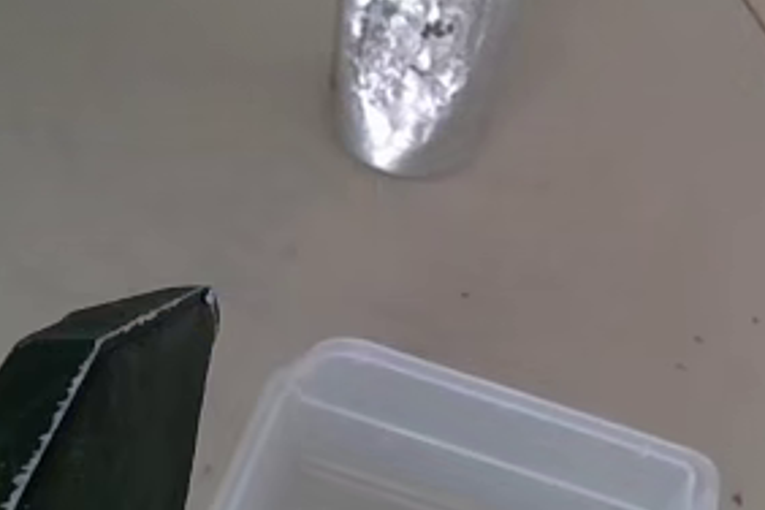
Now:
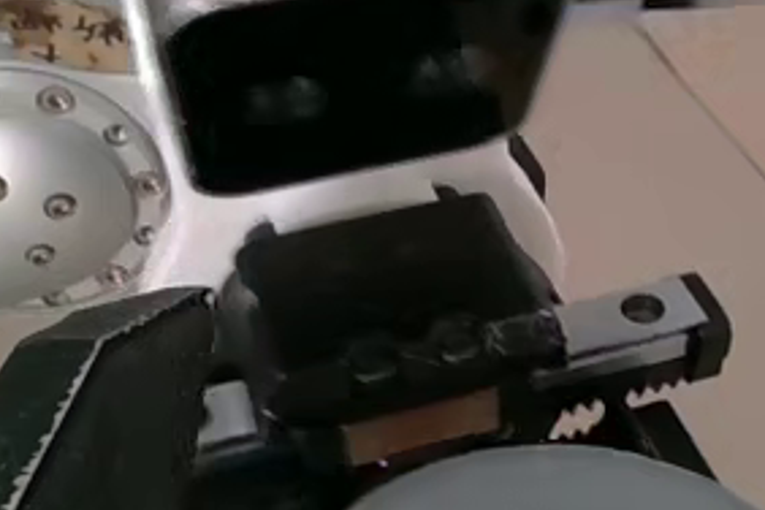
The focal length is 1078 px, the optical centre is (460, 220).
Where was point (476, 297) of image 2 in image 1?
out of view
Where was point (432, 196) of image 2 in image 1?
out of view
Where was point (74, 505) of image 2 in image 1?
on the gripper
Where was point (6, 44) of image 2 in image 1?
out of view
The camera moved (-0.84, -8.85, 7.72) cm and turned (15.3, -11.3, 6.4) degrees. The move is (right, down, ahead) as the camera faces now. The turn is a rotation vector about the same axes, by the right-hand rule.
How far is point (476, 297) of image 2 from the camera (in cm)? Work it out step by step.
In image 1: out of view, so can't triangulate
Estimated depth: about 13.5 cm
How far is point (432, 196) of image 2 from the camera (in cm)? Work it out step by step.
In image 1: out of view, so can't triangulate
Estimated depth: about 14.6 cm
